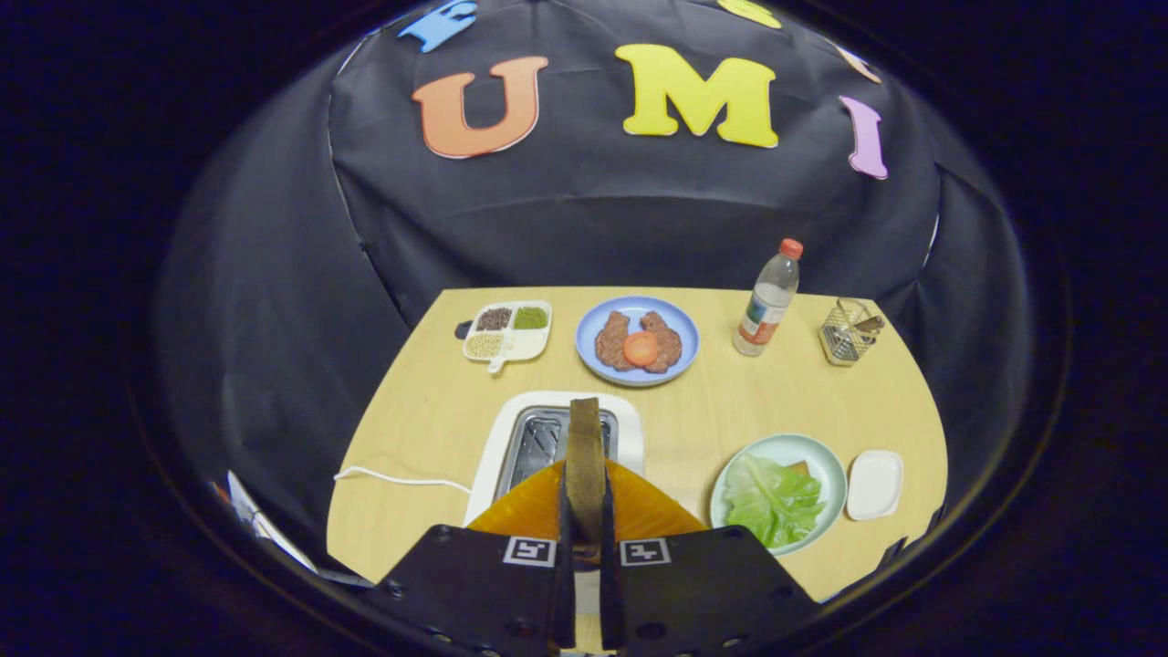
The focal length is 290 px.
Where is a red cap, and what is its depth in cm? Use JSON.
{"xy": [792, 249], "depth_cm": 31.3}
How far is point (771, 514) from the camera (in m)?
0.222
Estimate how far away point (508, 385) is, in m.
0.430
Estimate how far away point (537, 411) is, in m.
0.225
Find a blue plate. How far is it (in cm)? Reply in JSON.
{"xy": [634, 307], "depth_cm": 54.4}
